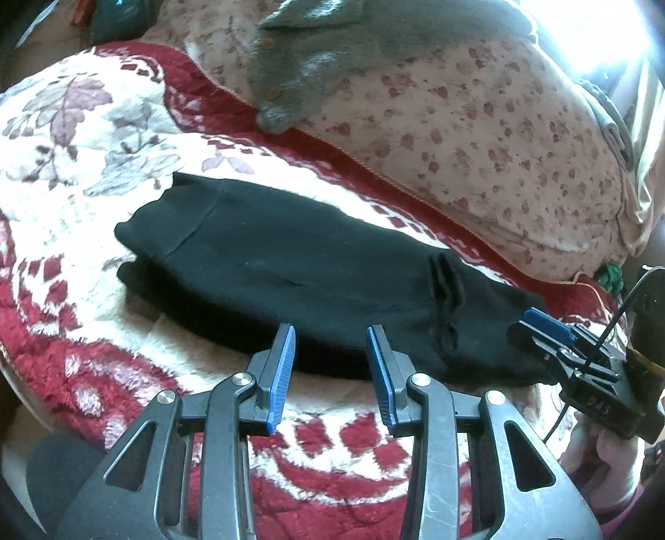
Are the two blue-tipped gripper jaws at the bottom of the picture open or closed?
Open
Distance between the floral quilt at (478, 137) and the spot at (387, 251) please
Approximately 38.9 centimeters.
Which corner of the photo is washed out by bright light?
The top right corner is washed out by bright light.
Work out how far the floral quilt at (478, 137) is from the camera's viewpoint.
Approximately 39.8 centimeters.
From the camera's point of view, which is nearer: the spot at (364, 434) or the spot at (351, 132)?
The spot at (364, 434).
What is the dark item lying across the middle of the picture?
It is a folded piece of black cloth, perhaps a garment.
